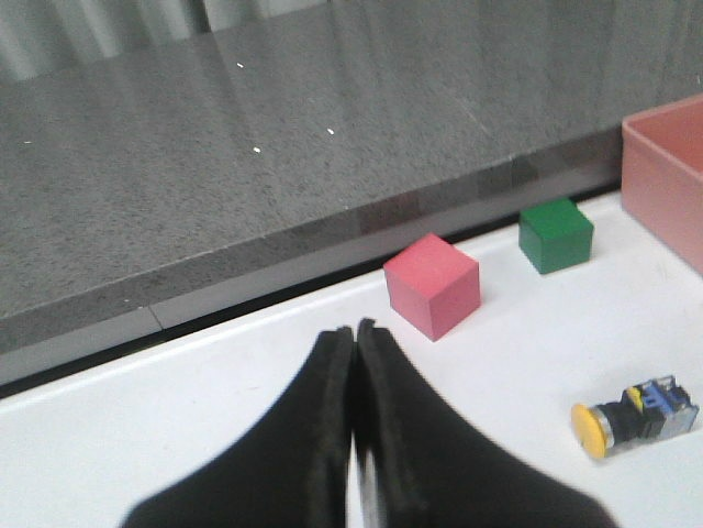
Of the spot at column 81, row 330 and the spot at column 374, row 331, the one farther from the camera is the spot at column 81, row 330.
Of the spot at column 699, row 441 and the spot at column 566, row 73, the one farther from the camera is the spot at column 566, row 73.
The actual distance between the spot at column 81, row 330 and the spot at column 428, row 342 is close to 32.8cm.
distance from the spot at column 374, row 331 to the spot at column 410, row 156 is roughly 44.4cm
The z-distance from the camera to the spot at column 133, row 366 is 53.0cm.
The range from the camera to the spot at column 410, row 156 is 54.1cm.
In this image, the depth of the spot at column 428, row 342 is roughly 49.0cm.
